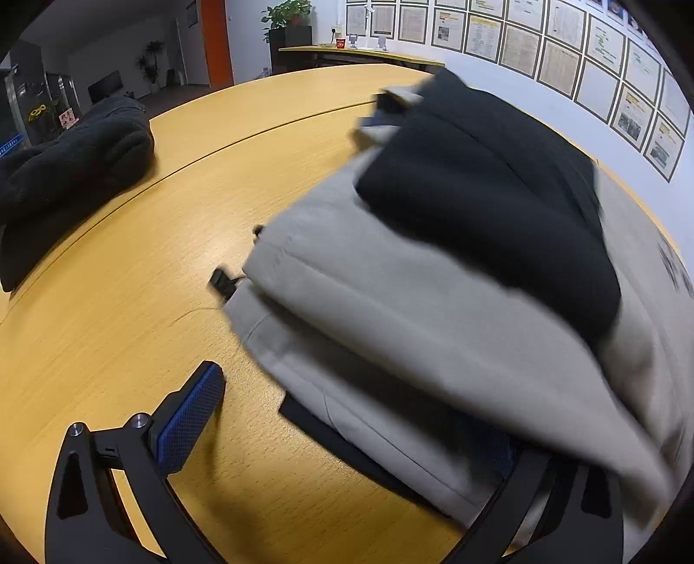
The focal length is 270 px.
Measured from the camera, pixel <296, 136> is 271 millimeters away.
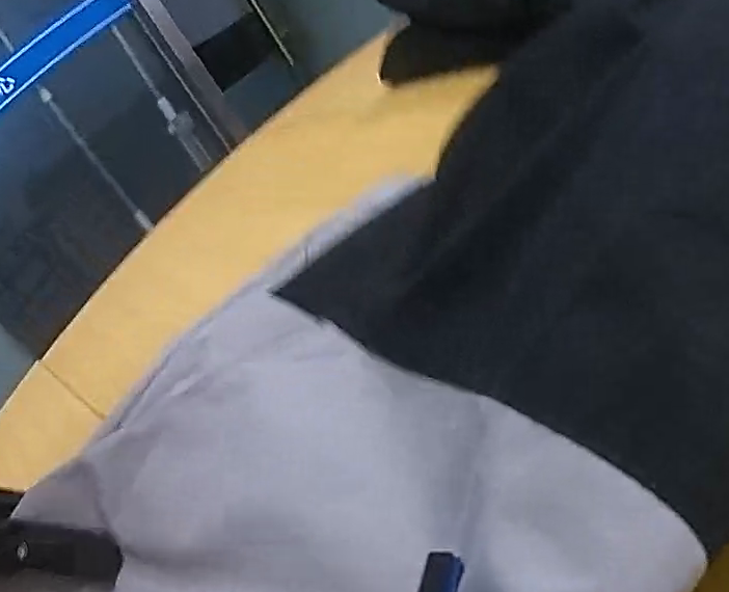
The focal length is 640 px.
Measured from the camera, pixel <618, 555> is 77 millimeters away.
